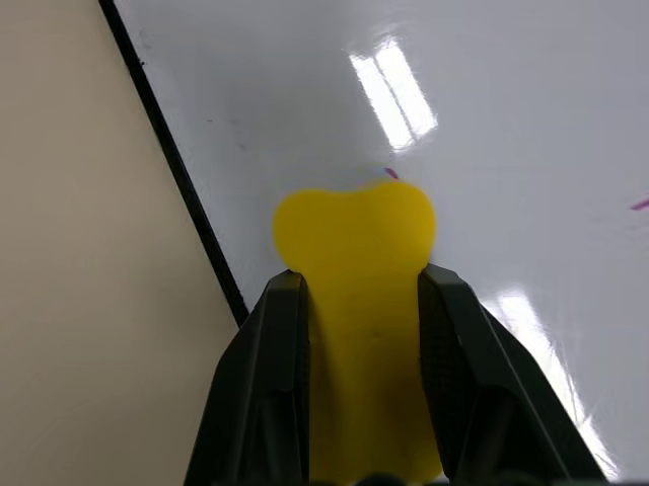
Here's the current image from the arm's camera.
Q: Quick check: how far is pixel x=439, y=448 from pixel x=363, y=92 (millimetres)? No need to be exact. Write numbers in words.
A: Ninety-four millimetres.
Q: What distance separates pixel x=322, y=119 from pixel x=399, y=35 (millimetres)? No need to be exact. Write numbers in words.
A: Thirty-three millimetres.
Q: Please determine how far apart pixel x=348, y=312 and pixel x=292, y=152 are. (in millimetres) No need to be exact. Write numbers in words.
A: Fifty-five millimetres.
